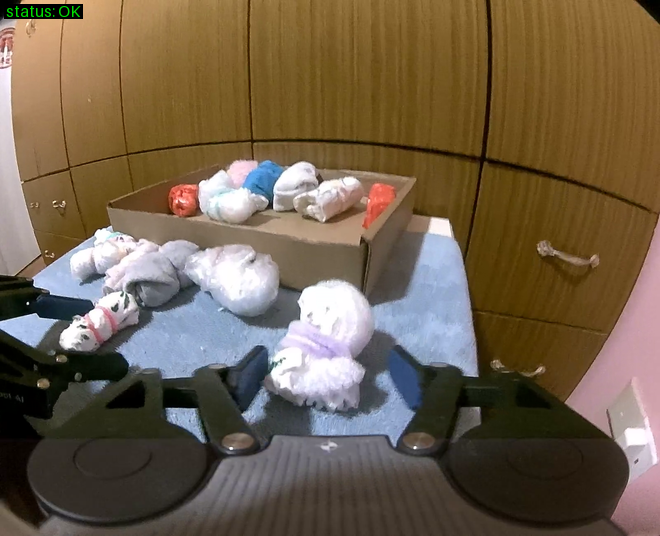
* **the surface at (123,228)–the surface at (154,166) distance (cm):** 28
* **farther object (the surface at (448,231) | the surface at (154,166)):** surface at (154,166)
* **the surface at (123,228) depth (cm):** 26
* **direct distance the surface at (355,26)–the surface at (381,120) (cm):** 13
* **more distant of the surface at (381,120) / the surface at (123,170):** surface at (123,170)
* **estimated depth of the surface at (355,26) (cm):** 27
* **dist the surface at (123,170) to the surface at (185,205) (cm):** 34
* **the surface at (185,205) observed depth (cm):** 32
